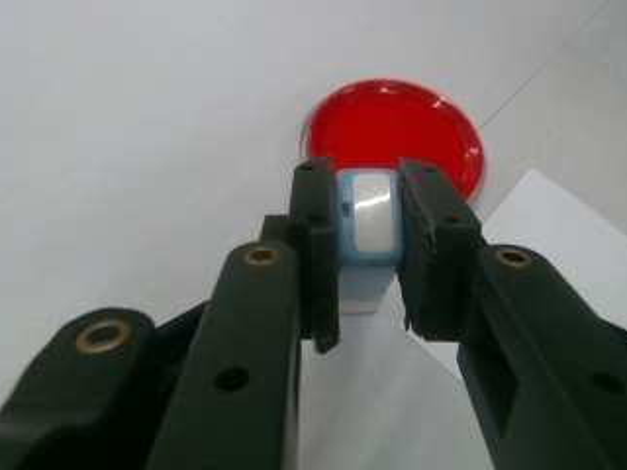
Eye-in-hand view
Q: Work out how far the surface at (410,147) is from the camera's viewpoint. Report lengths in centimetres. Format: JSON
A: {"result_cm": 18.1}
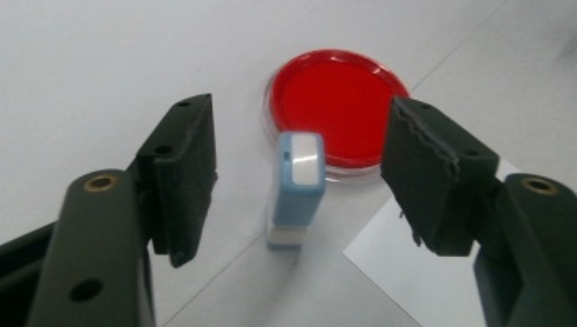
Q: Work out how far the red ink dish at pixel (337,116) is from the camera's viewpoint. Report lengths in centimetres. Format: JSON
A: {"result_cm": 18.2}
